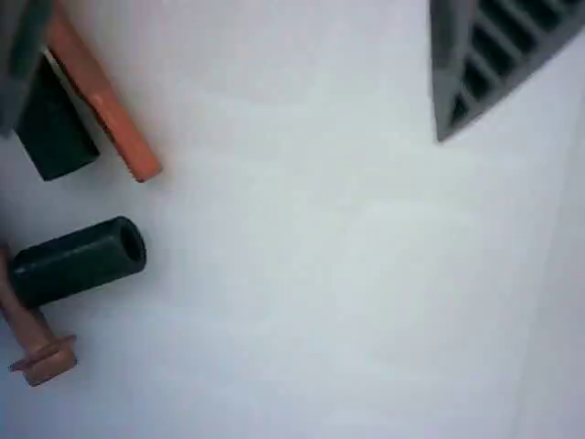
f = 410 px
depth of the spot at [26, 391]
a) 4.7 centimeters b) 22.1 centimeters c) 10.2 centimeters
b) 22.1 centimeters
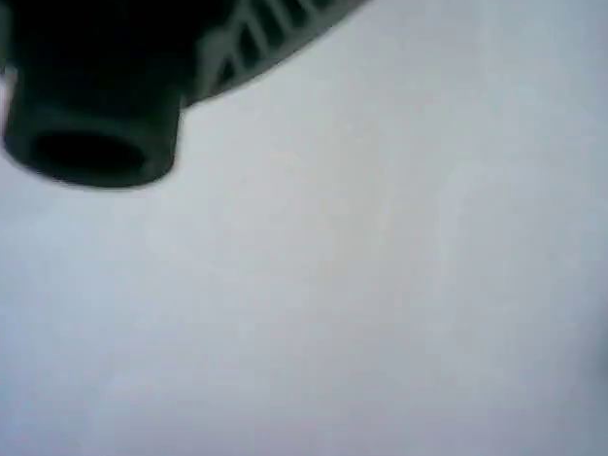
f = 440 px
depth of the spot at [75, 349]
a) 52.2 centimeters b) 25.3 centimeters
b) 25.3 centimeters
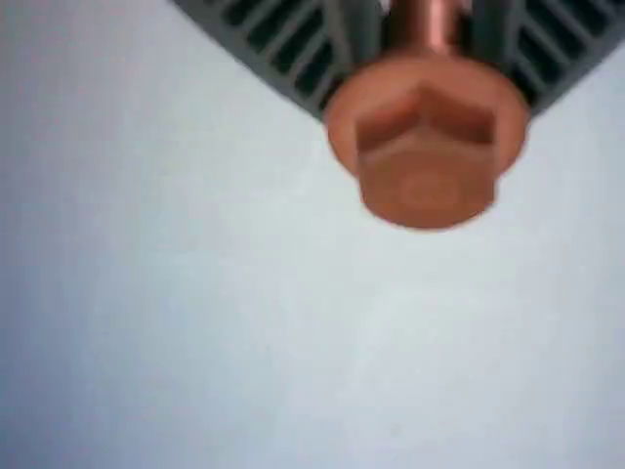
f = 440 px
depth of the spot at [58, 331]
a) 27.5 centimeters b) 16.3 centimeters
a) 27.5 centimeters
